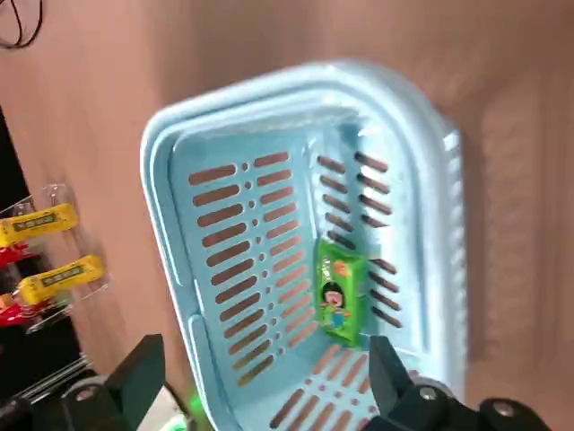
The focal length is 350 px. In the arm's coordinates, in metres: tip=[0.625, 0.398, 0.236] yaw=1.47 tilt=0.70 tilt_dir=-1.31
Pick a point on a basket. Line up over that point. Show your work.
Basket: pixel (262, 166)
Going straight down, the gripper lands at: (430, 208)
Gap right in the picture ≈ -0.150 m
Gap up in the picture ≈ 0.032 m
Picture right, in the arm's axes = (cos(yaw), sin(yaw)) = (cos(1.47), sin(1.47)) = (0.101, 0.995)
Picture up, in the arm's axes = (-sin(yaw), cos(yaw)) = (-0.995, 0.101)
Move = gap right × picture right + gap up × picture up = -0.150 × (0.101, 0.995) + 0.032 × (-0.995, 0.101) = (-0.047, -0.146) m
Target = tip + move = (0.625, 0.398) + (-0.047, -0.146) = (0.578, 0.252) m
Length of the move = √((-0.047)² + (-0.146)²) = 0.153 m
Lined up already (within 0.02 m)? 0.153 ≥ 0.02, so no
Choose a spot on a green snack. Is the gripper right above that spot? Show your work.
Green snack: pixel (342, 268)
Going straight down, the gripper lands at: (430, 208)
Gap right in the picture ≈ -0.074 m
Gap up in the picture ≈ -0.075 m
Picture right, in the arm's axes = (cos(yaw), sin(yaw)) = (cos(1.47), sin(1.47)) = (0.101, 0.995)
Picture up, in the arm's axes = (-sin(yaw), cos(yaw)) = (-0.995, 0.101)
Move = gap right × picture right + gap up × picture up = -0.074 × (0.101, 0.995) + (-0.075) × (-0.995, 0.101) = (0.067, -0.081) m
Target = tip + move = (0.625, 0.398) + (0.067, -0.081) = (0.692, 0.317) m
Length of the move = √(0.067² + (-0.081)²) = 0.105 m
Lined up (within 0.02 m)? 0.105 ≥ 0.02, so no
